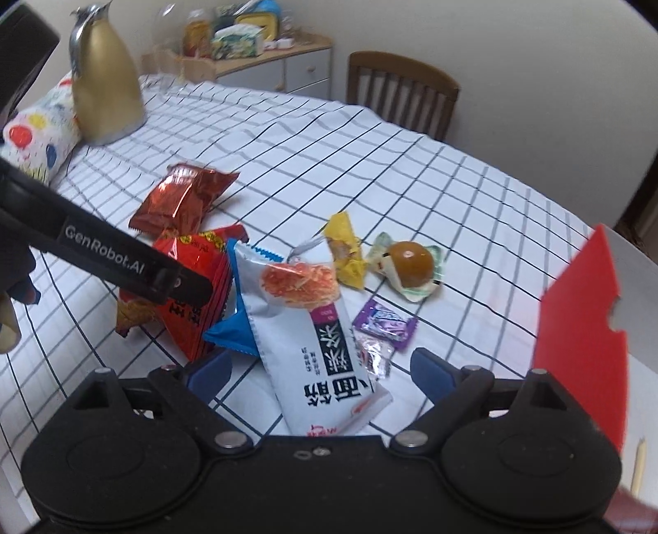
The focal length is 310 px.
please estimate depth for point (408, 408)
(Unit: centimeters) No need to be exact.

19 centimeters, roughly.

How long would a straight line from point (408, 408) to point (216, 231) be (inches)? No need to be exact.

Straight line: 7 inches.

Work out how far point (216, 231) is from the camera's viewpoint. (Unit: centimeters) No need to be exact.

It's about 20 centimeters away.

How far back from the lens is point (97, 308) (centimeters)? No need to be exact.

That's 22 centimeters.

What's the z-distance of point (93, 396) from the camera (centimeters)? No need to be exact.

Roughly 7 centimeters.

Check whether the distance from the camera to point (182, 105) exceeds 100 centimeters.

nope

